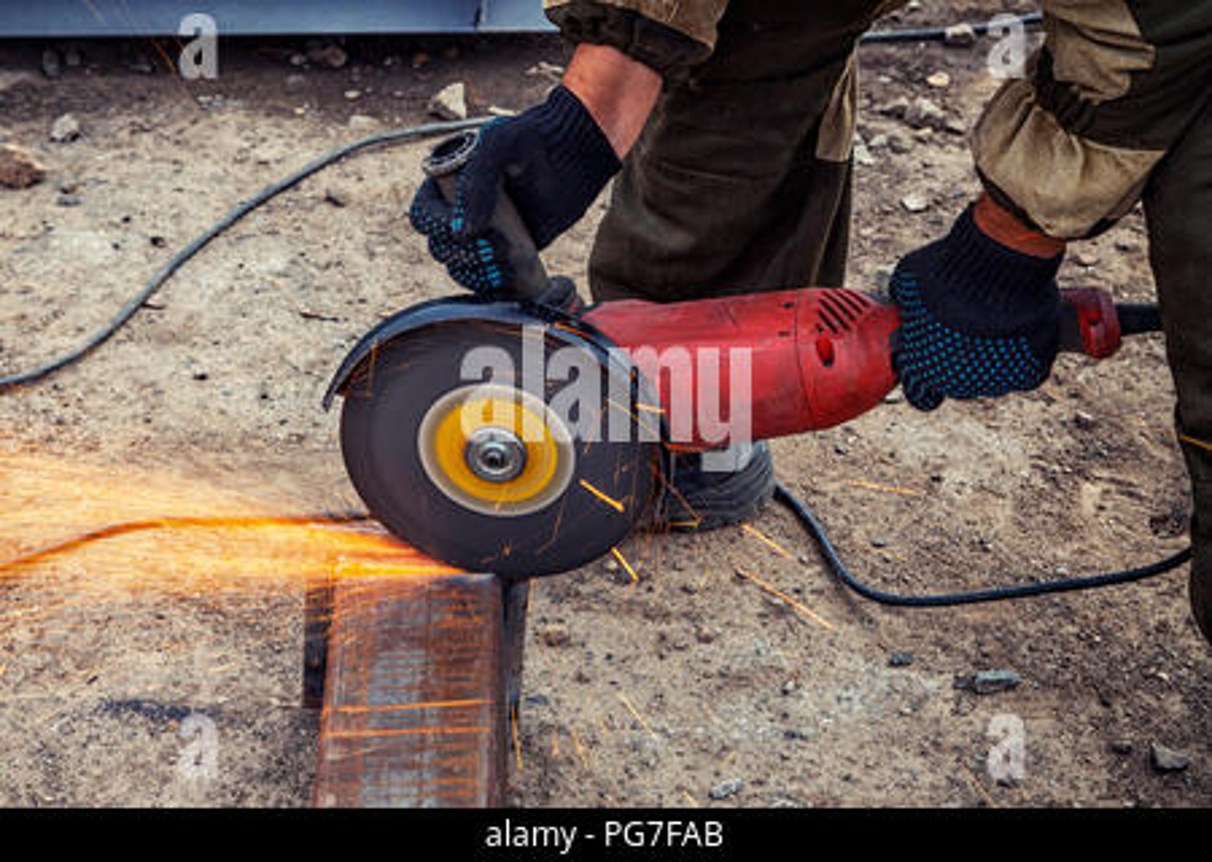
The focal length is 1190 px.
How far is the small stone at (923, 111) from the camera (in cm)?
395.7
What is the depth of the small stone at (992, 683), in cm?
218.6
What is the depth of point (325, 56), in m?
4.035
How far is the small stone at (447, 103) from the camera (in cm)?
380.7
